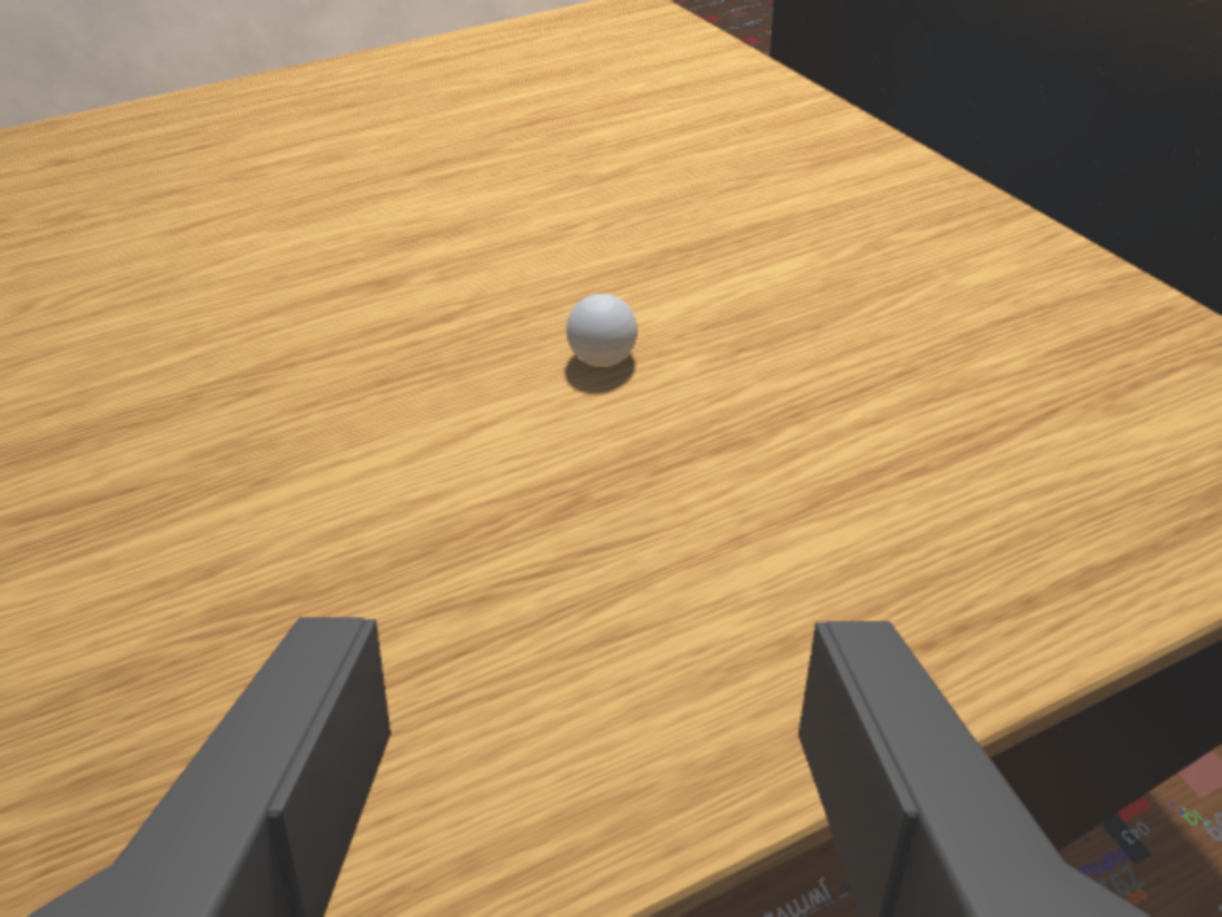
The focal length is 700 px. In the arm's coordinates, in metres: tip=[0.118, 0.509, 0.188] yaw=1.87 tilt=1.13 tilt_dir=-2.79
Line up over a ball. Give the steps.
Ball: at (602, 329)
Going straight down, the gripper lands at: (645, 907)
Error right in the image: about -0.013 m
Error up in the image: about 0.254 m
Image right, in the arm's axes = (cos(yaw), sin(yaw)) = (cos(1.87), sin(1.87)) = (-0.295, 0.956)
Image up, in the arm's axes = (-sin(yaw), cos(yaw)) = (-0.956, -0.295)
Move = error right * image right + error up * image up = -0.013 * (-0.295, 0.956) + 0.254 * (-0.956, -0.295) = (-0.239, -0.087) m
Goal = tip + move = (0.118, 0.509) + (-0.239, -0.087) = (-0.121, 0.422) m
Distance to move = sqrt((-0.239)^2 + (-0.087)^2) = 0.254 m
Lined up before moving (within 0.02 m)? 0.254 >= 0.02, so no
